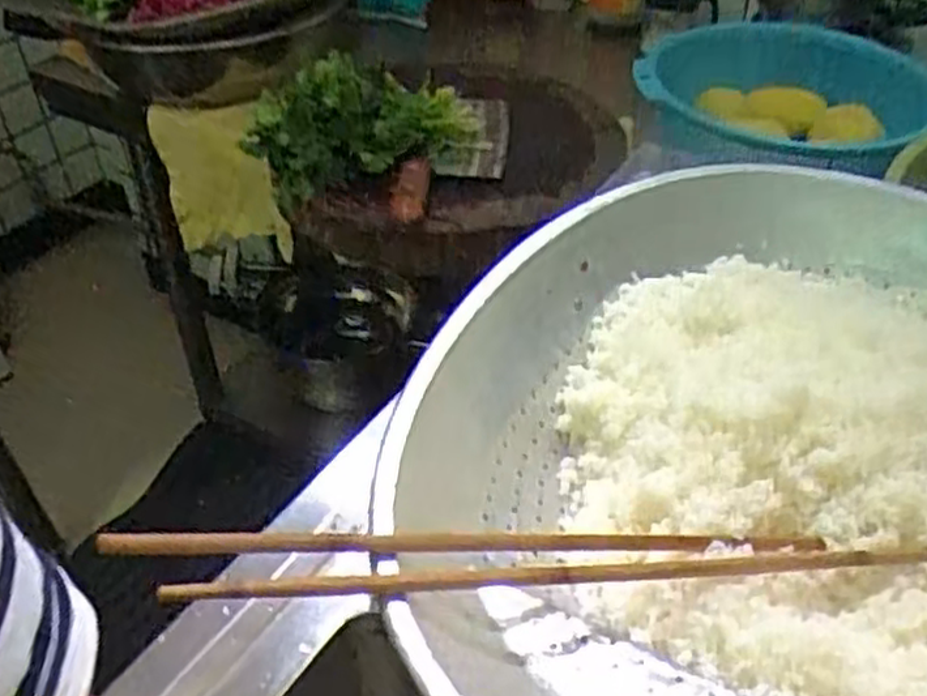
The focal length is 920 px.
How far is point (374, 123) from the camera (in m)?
0.86
